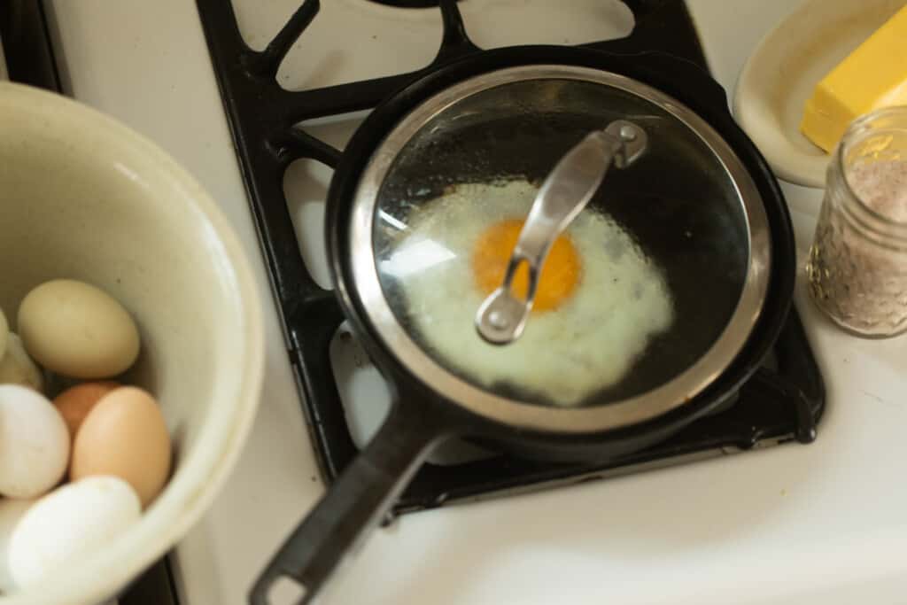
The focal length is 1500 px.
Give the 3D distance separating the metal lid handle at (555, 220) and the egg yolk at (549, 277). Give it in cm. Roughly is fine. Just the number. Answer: 6
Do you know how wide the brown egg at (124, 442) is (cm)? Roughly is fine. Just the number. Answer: 5
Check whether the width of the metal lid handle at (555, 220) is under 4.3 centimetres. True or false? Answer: True
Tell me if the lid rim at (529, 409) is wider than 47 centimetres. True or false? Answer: False
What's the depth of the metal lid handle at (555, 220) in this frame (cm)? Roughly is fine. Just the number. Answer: 69
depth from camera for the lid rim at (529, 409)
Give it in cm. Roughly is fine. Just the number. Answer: 71
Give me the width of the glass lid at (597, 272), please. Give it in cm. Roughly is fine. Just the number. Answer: 21
